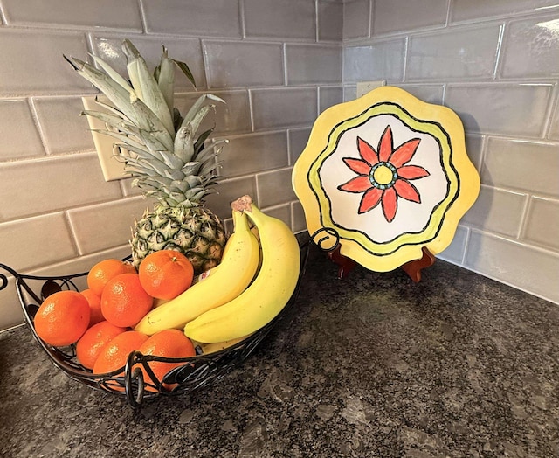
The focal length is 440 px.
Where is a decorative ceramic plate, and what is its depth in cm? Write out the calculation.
Position in the image: (385, 177)
Endpoints: (296, 193), (471, 162)
Apparent span = sqrt((471 - 296)^2 + (193 - 162)^2) = 178 px
True span ≈ 25.3 cm
Depth = focal length * true span / apparent span = 440 * 25.3 / 178 = 62.5 cm
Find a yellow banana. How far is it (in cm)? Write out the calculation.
Position in the image: (259, 288)
Endpoints: (221, 341), (287, 227)
Apparent span = sqrt((287 - 221)^2 + (341 - 227)^2) = 132 px
True span ≈ 14.3 cm
Depth = focal length * true span / apparent span = 440 * 14.3 / 132 = 47.7 cm
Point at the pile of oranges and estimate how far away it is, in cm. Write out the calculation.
Position in the image: (118, 313)
Endpoints: (44, 341), (191, 283)
Apparent span = sqrt((191 - 44)^2 + (341 - 283)^2) = 158 px
True span ≈ 16.5 cm
Depth = focal length * true span / apparent span = 440 * 16.5 / 158 = 45.9 cm
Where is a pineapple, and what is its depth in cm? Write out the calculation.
Position in the image: (162, 155)
Endpoints: (122, 45), (203, 270)
Apparent span = sqrt((203 - 122)^2 + (270 - 45)^2) = 239 px
True span ≈ 29.2 cm
Depth = focal length * true span / apparent span = 440 * 29.2 / 239 = 53.8 cm
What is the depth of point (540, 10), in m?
0.512
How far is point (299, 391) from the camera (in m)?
0.453
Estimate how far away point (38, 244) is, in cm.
56.4
